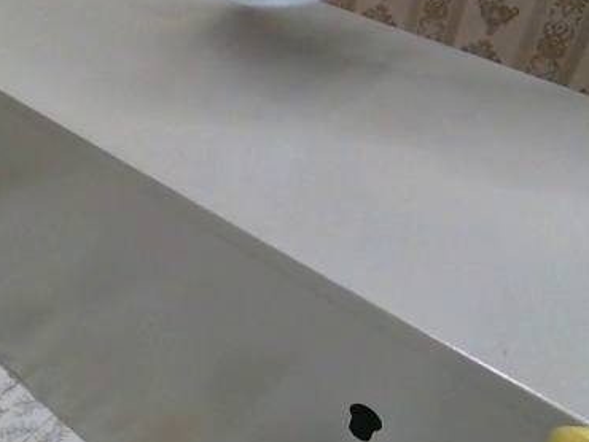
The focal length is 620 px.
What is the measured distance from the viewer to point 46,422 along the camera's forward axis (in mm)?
533

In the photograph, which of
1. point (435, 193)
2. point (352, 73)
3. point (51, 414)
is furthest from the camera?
point (51, 414)

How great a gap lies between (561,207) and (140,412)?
281 mm

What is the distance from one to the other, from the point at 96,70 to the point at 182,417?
0.675 feet

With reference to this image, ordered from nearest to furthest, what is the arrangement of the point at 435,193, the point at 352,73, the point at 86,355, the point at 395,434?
the point at 395,434
the point at 435,193
the point at 352,73
the point at 86,355

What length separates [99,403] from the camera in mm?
445

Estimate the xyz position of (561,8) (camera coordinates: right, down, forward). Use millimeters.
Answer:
(283, -228, 706)

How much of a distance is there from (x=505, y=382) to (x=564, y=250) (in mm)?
76

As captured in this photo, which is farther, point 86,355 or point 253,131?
point 86,355

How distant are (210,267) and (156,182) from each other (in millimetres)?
43

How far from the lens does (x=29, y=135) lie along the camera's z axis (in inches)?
11.83

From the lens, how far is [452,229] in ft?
0.845

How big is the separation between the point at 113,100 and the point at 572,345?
8.83 inches

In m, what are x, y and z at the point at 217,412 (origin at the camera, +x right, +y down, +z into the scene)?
(-0.042, 0.104, 0.331)

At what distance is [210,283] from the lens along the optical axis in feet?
0.881

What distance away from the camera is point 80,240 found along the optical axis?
324 mm

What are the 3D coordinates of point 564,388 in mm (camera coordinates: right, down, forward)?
(84, 53, 205)

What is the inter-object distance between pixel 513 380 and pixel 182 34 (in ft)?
0.861

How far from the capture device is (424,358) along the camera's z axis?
0.216 meters

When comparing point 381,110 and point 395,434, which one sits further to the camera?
point 381,110

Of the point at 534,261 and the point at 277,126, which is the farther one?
the point at 277,126

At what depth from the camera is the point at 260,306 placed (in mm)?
256

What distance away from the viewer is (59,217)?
324 millimetres
